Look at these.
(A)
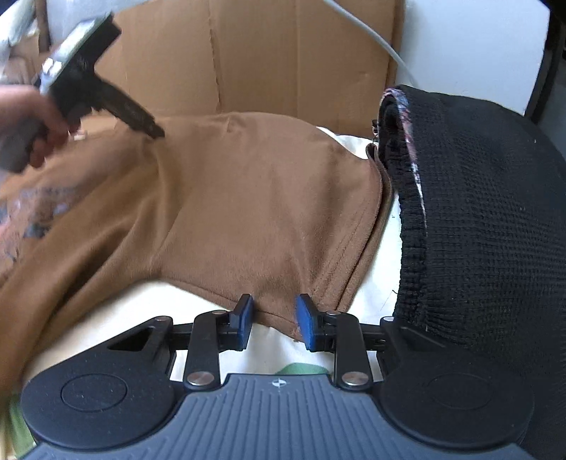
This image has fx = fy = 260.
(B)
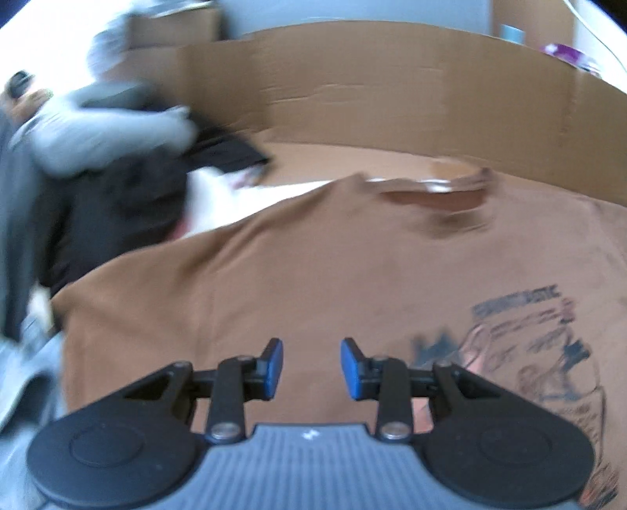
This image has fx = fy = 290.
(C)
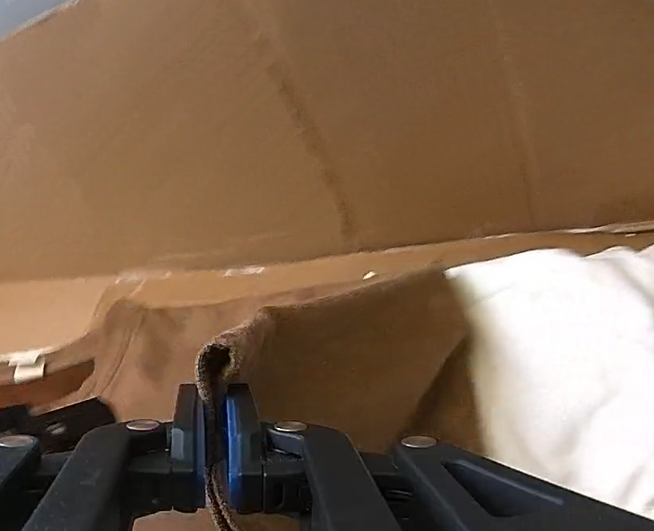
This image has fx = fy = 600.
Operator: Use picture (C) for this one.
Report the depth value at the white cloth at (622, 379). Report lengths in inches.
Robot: About 8.7 in.
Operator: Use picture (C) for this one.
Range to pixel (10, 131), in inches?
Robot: That's 15.1 in.
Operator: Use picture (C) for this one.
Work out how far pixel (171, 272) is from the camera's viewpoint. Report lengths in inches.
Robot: Approximately 17.0 in.
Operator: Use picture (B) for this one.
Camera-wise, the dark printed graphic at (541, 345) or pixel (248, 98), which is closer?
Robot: Looks like the dark printed graphic at (541, 345).
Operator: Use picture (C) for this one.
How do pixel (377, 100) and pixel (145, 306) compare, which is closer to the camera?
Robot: Pixel (377, 100), it seems.
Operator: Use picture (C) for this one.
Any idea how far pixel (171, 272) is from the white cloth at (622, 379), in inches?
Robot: My estimate is 12.7 in.
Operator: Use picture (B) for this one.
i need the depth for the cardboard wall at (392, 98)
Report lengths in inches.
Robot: That's 14.0 in.
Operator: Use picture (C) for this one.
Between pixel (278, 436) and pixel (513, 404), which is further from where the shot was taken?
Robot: I think pixel (513, 404).
